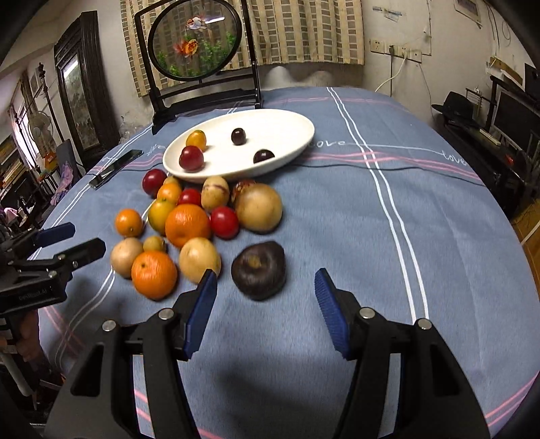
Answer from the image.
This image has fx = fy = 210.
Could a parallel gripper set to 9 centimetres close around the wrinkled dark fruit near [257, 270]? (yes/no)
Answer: Yes
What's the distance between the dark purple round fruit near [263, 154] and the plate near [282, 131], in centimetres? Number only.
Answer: 13
